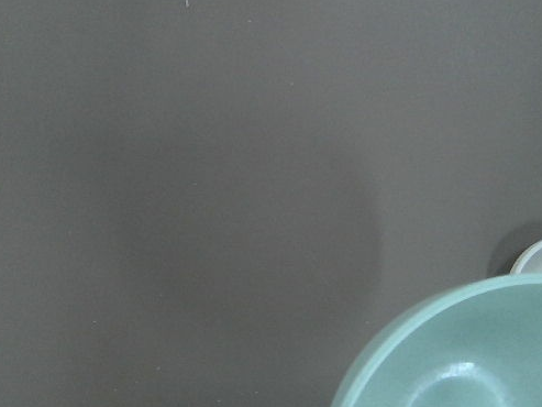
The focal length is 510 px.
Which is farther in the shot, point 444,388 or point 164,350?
point 164,350

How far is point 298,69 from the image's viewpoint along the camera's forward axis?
0.969ft

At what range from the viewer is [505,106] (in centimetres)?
30.2

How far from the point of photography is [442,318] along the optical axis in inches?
7.59

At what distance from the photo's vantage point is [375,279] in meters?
0.295

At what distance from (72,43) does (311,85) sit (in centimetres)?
13.4

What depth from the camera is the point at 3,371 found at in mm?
283

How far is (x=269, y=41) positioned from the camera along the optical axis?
0.967 feet

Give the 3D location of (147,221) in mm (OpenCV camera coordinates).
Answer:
(-69, 10, 289)

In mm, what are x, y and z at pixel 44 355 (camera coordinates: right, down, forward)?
(-126, 85, 284)

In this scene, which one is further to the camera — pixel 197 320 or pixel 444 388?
pixel 197 320

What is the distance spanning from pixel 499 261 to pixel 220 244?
0.165 meters

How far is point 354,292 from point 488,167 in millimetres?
108

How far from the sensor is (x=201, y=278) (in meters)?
0.290

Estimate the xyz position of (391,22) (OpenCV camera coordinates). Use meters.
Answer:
(0.070, -0.104, 0.299)

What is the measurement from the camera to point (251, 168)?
0.293 m

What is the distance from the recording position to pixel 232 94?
293 mm

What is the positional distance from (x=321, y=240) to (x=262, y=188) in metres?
0.045

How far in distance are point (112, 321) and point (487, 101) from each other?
9.87 inches

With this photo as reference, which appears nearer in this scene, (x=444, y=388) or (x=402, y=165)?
(x=444, y=388)

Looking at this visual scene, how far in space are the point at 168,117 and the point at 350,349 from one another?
168 millimetres
